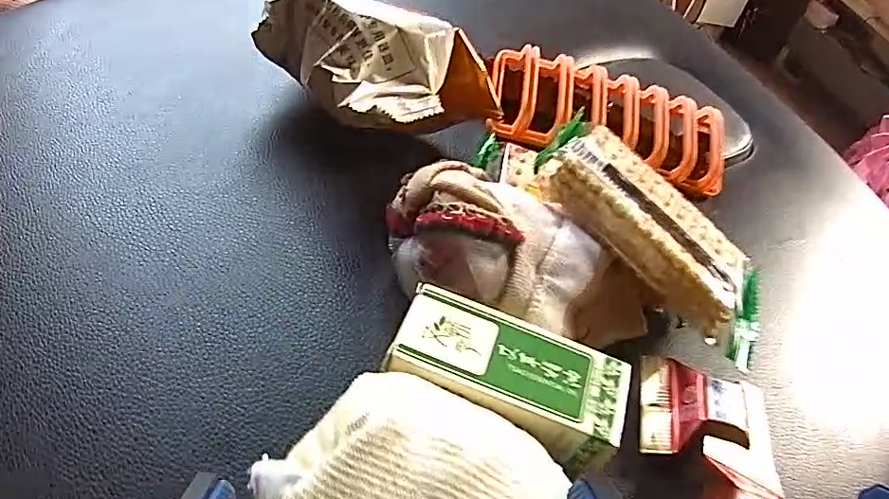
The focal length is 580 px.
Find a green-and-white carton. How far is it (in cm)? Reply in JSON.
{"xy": [563, 391], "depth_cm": 16.3}
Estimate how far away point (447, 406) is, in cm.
14.2
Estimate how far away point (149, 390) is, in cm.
17.4
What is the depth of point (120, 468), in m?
0.16
